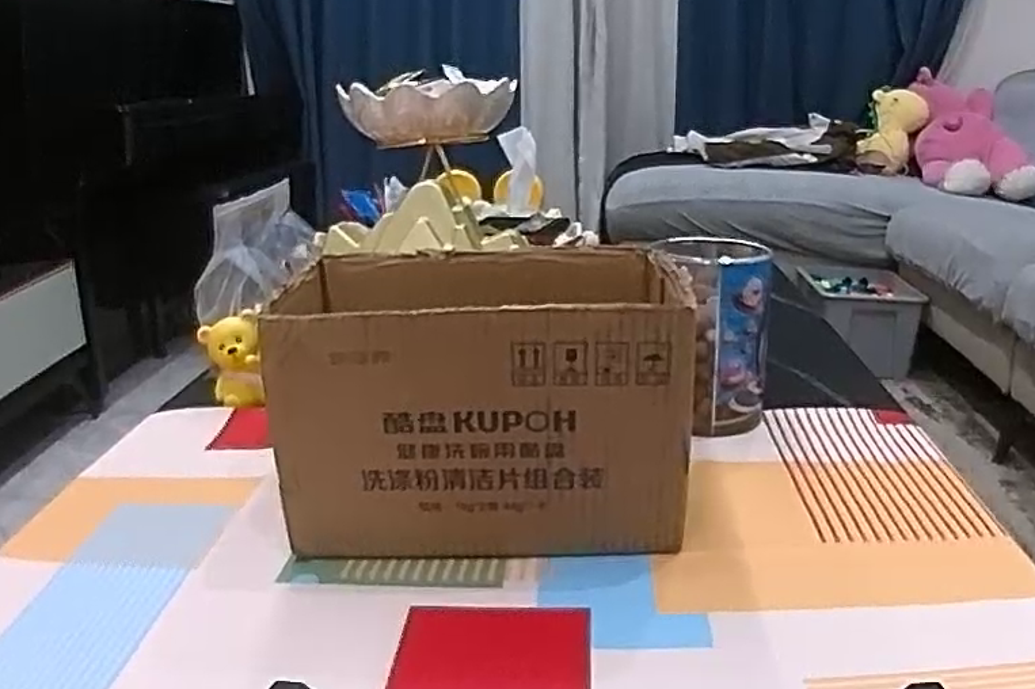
> When adding a border on one side to centre the yellow bear toy at column 228, row 341, which side is left without a border, left or right?
[A] right [B] left
A
> To spot the yellow bear toy at column 228, row 341 near the end of an edge-to-edge sweep of the photo, should the sweep begin at the left or right edge?
[A] left [B] right
B
